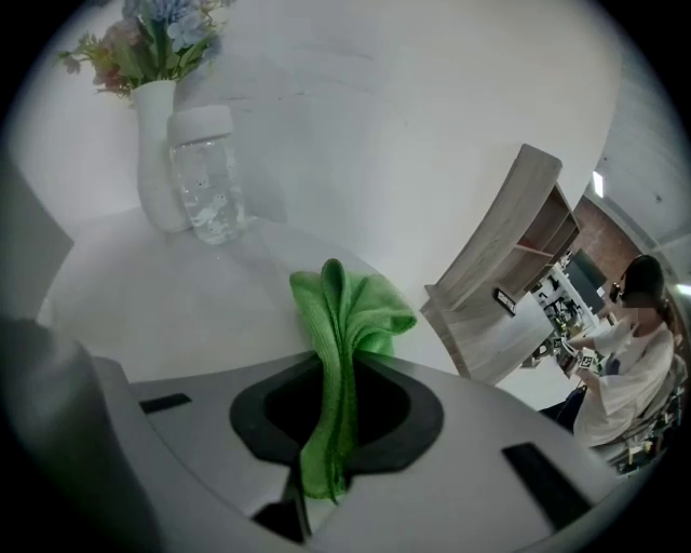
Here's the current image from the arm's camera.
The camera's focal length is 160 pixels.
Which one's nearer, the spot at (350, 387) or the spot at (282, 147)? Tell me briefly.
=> That would be the spot at (350, 387).
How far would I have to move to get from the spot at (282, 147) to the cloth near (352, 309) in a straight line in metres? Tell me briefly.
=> About 0.295 m, straight-line.
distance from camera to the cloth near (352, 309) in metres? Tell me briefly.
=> Around 0.110 m.
